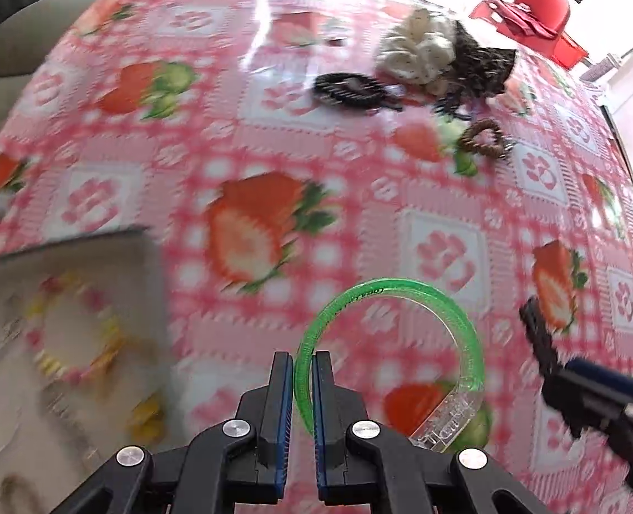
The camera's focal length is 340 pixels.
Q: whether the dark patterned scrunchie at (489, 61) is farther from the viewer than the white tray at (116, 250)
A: Yep
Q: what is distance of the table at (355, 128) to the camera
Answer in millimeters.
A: 262 mm
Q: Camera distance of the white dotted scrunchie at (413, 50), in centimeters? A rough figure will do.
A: 28 cm
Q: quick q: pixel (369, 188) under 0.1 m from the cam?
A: Nope
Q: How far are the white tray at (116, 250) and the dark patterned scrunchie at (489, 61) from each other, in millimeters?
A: 396 mm
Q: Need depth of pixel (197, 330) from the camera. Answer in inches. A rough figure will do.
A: 7 in
